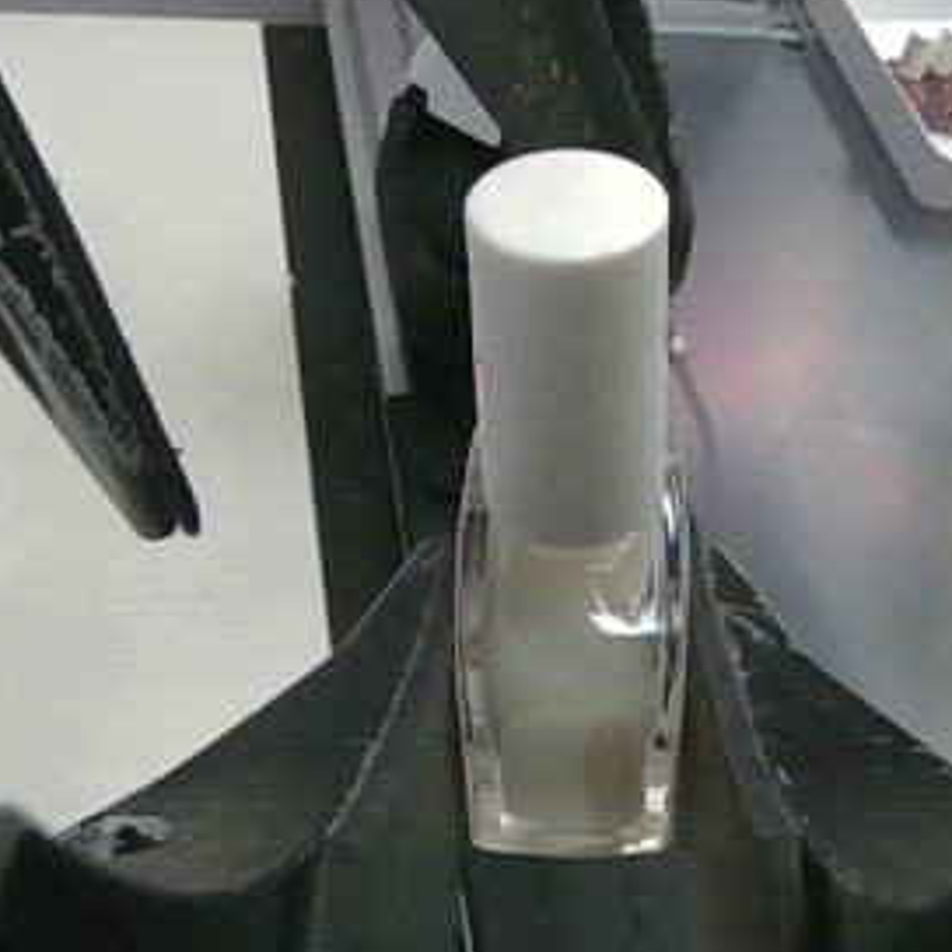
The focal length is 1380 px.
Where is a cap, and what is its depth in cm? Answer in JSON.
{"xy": [565, 225], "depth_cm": 10.1}
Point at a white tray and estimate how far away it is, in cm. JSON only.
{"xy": [869, 15], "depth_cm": 89.5}
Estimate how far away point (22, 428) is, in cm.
58.7
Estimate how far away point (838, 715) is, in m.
0.098
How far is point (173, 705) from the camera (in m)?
0.522
